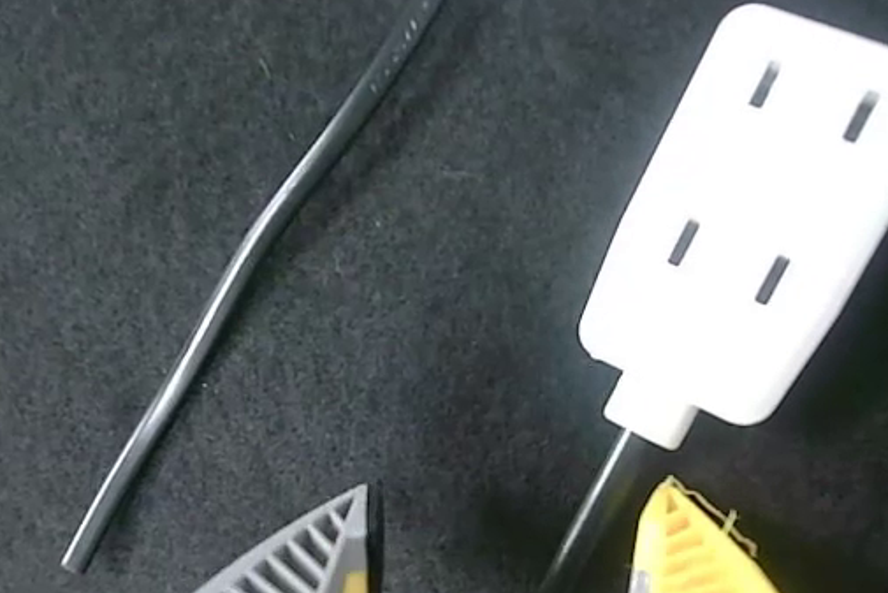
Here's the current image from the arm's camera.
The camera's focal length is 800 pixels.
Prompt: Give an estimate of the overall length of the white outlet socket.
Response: 4.8 cm

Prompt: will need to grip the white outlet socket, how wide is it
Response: 3.0 cm

